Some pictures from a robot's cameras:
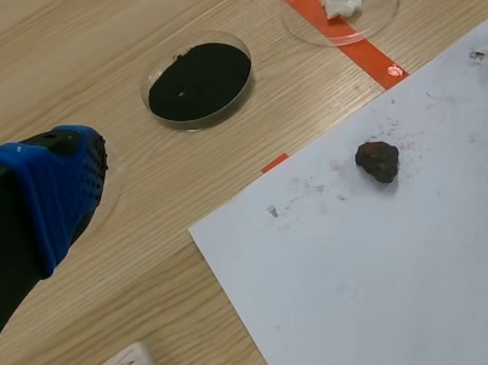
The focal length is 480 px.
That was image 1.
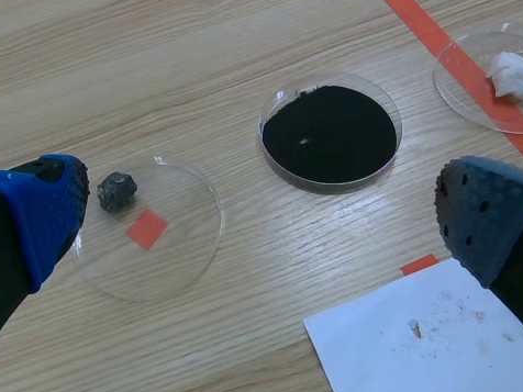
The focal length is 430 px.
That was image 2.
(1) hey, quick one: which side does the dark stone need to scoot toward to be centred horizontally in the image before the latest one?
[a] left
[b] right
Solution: [a]
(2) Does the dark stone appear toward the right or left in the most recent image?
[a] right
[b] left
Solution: [b]
